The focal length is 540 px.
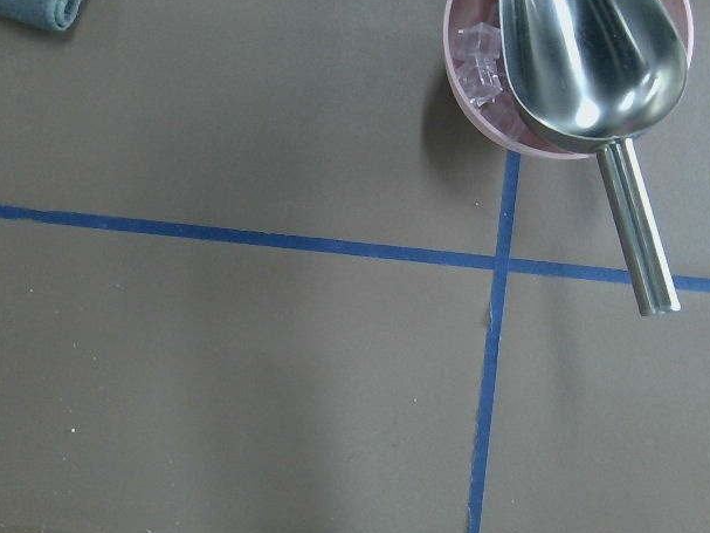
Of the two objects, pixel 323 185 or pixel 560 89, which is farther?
pixel 323 185

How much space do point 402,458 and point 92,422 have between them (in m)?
0.225

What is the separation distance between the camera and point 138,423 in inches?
15.39

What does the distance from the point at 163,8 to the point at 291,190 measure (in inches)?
6.38

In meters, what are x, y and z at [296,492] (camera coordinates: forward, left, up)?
(0.390, 0.042, -0.162)

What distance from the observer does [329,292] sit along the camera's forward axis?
0.390m

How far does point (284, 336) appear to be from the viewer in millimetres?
390

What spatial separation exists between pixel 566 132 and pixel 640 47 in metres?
0.064

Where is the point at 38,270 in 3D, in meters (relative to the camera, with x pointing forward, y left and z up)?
(0.391, 0.230, -0.003)

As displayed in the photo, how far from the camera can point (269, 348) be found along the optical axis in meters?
0.390

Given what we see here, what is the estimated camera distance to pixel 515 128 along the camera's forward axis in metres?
0.340

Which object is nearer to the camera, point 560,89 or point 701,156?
point 560,89

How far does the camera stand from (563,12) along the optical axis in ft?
1.024

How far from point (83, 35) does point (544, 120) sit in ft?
1.076

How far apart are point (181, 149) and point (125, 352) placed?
152 millimetres

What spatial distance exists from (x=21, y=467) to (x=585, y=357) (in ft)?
1.362

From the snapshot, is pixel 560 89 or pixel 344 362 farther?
pixel 344 362

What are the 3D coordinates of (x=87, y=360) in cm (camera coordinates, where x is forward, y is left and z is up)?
(39.1, 19.4, -6.8)

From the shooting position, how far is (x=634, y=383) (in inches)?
15.33

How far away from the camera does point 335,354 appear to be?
390mm

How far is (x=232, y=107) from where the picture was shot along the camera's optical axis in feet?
1.282
